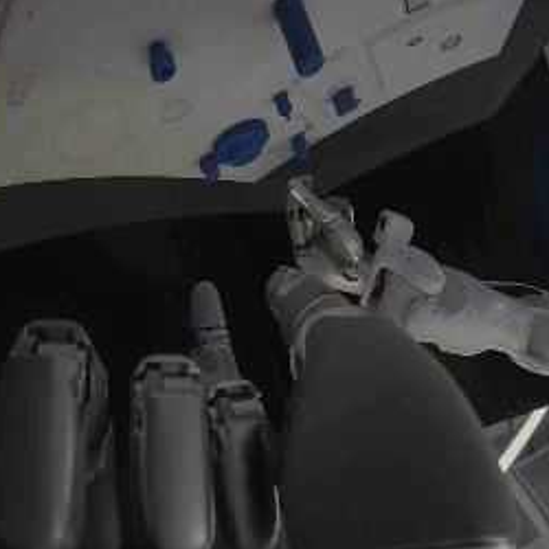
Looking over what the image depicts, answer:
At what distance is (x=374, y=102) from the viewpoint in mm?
342

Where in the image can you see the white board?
[198,16]

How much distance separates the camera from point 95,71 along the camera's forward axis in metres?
0.12

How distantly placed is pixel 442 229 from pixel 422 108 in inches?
28.04

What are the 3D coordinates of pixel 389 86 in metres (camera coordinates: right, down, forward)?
(0.130, -0.180, 0.310)

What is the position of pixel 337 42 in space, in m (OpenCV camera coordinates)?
(0.049, -0.153, 0.215)

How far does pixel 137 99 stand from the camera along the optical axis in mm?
183

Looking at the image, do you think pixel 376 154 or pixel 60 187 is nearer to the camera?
pixel 60 187

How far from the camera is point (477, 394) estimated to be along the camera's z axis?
1089 mm

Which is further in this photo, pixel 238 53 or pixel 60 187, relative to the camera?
pixel 60 187

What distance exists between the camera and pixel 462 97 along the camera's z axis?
0.42 metres

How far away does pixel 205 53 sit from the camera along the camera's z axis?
0.16 metres

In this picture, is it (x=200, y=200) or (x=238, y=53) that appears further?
(x=200, y=200)

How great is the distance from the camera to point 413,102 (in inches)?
15.38

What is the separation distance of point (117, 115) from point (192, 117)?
0.07 meters

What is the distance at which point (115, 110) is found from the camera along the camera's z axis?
0.586ft

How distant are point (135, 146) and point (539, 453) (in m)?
3.20

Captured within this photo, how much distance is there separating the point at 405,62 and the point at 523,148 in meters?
1.11
